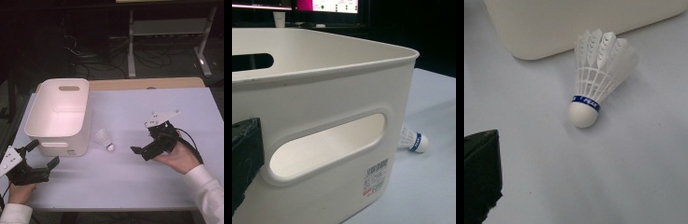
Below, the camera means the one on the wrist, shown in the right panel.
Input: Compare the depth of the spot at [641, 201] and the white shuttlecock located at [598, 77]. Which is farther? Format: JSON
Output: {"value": "white shuttlecock located at [598, 77]"}
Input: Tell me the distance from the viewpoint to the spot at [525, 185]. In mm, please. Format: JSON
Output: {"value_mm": 209}
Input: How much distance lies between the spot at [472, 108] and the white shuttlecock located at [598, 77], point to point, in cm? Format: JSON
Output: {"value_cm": 12.5}
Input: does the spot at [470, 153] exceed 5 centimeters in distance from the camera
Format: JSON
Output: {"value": true}
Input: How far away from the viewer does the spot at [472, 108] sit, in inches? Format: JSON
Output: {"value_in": 10.2}
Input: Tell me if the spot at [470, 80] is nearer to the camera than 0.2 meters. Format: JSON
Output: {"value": false}
